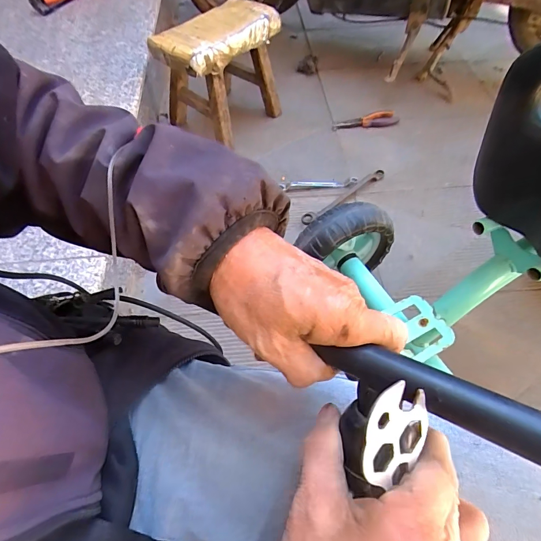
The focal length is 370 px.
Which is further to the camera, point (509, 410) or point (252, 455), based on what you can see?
point (252, 455)

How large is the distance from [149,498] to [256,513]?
0.09m

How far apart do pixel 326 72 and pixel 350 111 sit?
210mm

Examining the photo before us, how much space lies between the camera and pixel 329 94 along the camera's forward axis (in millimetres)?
1054

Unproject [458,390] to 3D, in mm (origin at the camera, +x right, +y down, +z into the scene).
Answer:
(89, 57, 173)

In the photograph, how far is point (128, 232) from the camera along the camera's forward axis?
22.4 cm

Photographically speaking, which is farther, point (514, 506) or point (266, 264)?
point (514, 506)

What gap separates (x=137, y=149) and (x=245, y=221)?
0.278 ft

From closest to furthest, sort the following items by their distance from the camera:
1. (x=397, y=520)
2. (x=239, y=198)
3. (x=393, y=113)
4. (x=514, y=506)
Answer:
(x=397, y=520) < (x=239, y=198) < (x=514, y=506) < (x=393, y=113)

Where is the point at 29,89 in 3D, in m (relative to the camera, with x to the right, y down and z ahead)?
(-0.163, -0.123, 0.248)

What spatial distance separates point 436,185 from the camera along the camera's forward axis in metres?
0.83

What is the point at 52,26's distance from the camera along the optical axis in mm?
1023

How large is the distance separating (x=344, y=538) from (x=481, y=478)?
0.403 feet

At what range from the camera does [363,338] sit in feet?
0.65

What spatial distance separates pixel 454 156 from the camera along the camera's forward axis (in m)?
0.83

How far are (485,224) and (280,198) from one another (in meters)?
0.32

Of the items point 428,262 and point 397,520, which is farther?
point 428,262

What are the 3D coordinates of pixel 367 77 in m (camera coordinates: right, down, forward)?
(0.272, -0.543, 1.031)

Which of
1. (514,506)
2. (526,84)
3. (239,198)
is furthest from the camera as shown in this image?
(526,84)

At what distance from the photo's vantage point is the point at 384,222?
1.882 feet

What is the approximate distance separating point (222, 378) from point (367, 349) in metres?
0.15

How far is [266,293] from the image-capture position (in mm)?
198

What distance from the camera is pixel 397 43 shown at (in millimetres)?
1117
